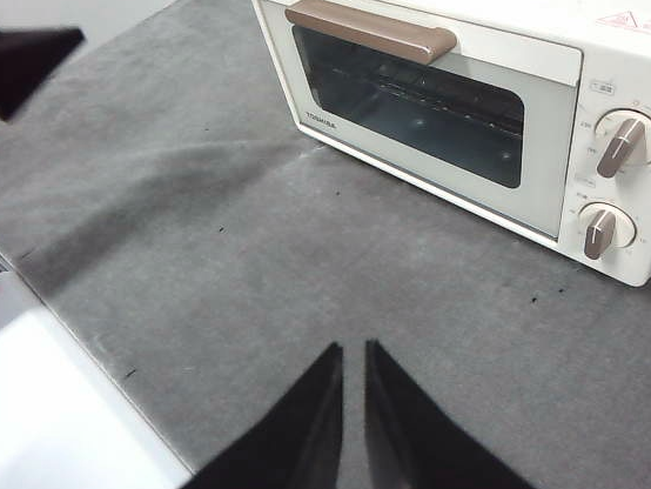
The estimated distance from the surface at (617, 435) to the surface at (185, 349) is 32 cm.
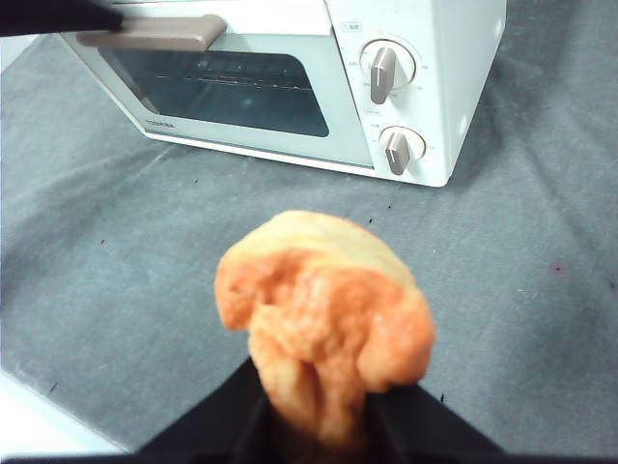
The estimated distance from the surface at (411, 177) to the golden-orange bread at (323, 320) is 31 cm.
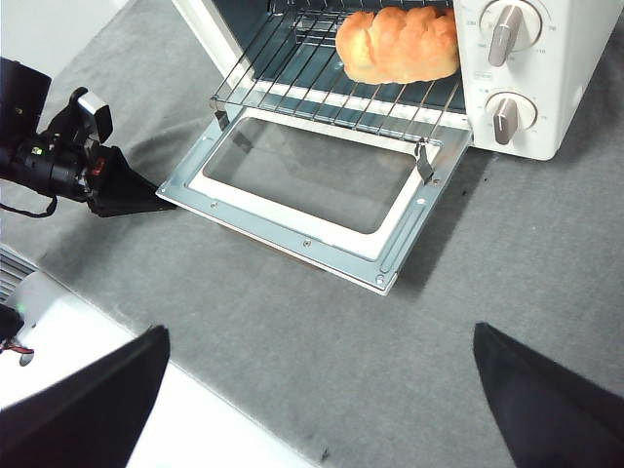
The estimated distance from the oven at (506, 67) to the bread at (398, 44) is 9 cm.
